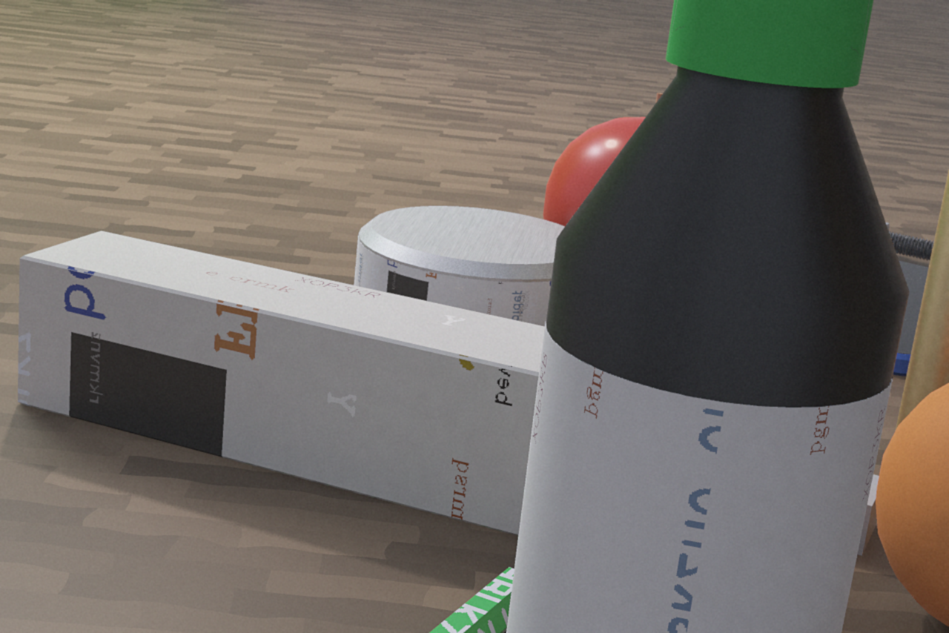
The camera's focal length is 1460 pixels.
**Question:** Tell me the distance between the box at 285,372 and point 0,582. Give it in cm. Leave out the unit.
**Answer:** 9.2

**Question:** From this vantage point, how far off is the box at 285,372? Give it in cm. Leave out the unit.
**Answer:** 37.6

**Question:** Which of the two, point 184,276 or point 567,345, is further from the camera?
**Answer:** point 184,276

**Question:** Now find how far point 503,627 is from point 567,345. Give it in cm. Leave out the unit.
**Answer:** 9.9

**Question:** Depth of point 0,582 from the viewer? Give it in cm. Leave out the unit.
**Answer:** 31.5

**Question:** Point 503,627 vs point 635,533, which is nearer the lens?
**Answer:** point 635,533

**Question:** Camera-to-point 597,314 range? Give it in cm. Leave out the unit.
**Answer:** 22.3

